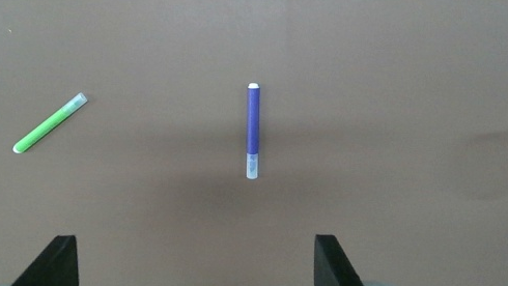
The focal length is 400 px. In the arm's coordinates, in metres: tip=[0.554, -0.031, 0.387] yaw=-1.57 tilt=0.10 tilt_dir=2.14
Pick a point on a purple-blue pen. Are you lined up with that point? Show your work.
Purple-blue pen: pixel (254, 90)
Where the gripper would land: (238, 97)
Offset right in the image ≈ 0.022 m
Offset up in the image ≈ 0.009 m
Image right, in the arm's axes = (cos(yaw), sin(yaw)) = (cos(-1.57), sin(-1.57)) = (0.001, -1.000)
Image up, in the arm's axes = (-sin(yaw), cos(yaw)) = (1.000, 0.001)
Move = offset right × image right + offset up × image up = 0.022 × (0.001, -1.000) + 0.009 × (1.000, 0.001) = (0.009, -0.022) m
Goal = tip + move = (0.554, -0.031) + (0.009, -0.022) = (0.563, -0.053) m
Distance to move = √(0.009² + (-0.022)²) = 0.024 m
Lined up (within 0.02 m)? 0.024 ≥ 0.02, so no
